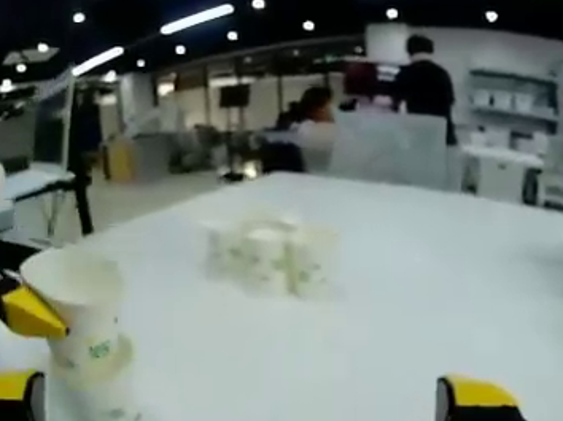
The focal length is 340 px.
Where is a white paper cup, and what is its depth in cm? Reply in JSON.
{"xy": [312, 245], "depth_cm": 42.0}
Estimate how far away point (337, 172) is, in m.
1.243
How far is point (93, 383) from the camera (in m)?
0.208
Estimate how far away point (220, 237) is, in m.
0.487
